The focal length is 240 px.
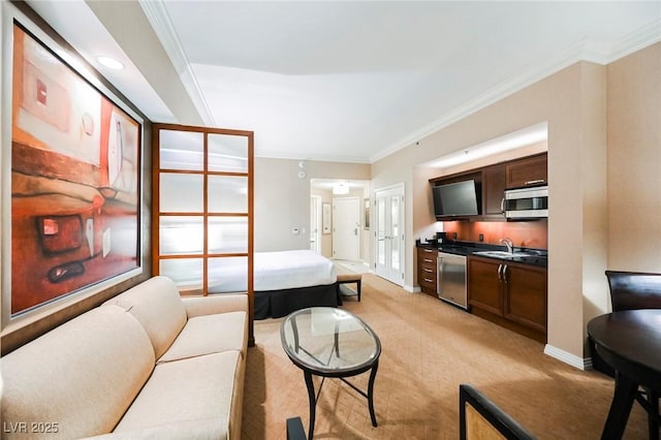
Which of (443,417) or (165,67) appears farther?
(165,67)

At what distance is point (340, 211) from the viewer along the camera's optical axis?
809 cm

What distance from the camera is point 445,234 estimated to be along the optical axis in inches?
182

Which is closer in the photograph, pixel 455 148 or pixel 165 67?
pixel 165 67

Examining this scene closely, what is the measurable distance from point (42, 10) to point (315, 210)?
6.86m

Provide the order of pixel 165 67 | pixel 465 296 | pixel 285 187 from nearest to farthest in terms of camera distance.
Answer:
pixel 165 67
pixel 465 296
pixel 285 187

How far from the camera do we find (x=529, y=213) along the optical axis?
288 cm

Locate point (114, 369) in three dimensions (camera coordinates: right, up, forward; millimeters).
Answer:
(-992, -685, 1111)

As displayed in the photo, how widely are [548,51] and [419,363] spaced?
3.10m

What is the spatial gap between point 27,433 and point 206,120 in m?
3.59

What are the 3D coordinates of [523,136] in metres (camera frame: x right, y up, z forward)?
(2.29, 0.99, 2.88)

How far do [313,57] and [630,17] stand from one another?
247 centimetres

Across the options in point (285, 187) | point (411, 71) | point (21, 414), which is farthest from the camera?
point (285, 187)

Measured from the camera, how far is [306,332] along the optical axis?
2131 mm

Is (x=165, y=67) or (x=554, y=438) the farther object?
(x=165, y=67)

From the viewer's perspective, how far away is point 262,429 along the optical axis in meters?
1.56

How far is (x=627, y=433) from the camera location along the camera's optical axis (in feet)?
5.02

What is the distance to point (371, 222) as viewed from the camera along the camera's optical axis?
19.6 ft

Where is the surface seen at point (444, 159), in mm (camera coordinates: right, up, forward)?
(1856, 982, 3939)

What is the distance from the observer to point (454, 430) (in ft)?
5.07

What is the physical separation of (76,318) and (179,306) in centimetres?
89

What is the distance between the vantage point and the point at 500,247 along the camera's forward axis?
3.70m

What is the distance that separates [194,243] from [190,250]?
0.08 m
